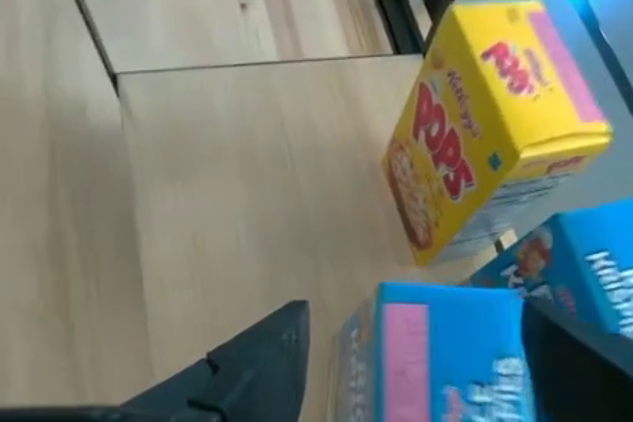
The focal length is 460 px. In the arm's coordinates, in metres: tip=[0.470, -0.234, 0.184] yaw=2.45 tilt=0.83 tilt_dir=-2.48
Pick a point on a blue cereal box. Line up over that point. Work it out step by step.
Blue cereal box: at (449, 394)
Spot straight below the gripper: (404, 333)
Offset right in the image ≈ 0.013 m
Offset up in the image ≈ -0.015 m
Image right, in the arm's axes = (cos(yaw), sin(yaw)) = (cos(2.45), sin(2.45)) = (-0.770, 0.638)
Image up, in the arm's axes = (-sin(yaw), cos(yaw)) = (-0.638, -0.770)
Move = offset right × image right + offset up × image up = 0.013 × (-0.770, 0.638) + (-0.015) × (-0.638, -0.770) = (0.000, 0.020) m
Target = tip + move = (0.470, -0.234) + (0.000, 0.020) = (0.470, -0.214) m
Distance to move = √(0.000² + 0.020²) = 0.02000 m
Lined up already (within 0.02 m)? 0.02000 ≥ 0.02, so no
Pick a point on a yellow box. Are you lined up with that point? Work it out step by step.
Yellow box: at (493, 116)
Spot straight below the gripper: (404, 333)
Offset right in the image ≈ 0.036 m
Offset up in the image ≈ 0.082 m
Image right, in the arm's axes = (cos(yaw), sin(yaw)) = (cos(2.45), sin(2.45)) = (-0.770, 0.638)
Image up, in the arm's axes = (-sin(yaw), cos(yaw)) = (-0.638, -0.770)
Move = offset right × image right + offset up × image up = 0.036 × (-0.770, 0.638) + 0.082 × (-0.638, -0.770) = (-0.080, -0.040) m
Target = tip + move = (0.470, -0.234) + (-0.080, -0.040) = (0.390, -0.274) m
Distance to move = √((-0.080)² + (-0.040)²) = 0.089 m
Lined up (within 0.02 m)? 0.089 ≥ 0.02, so no
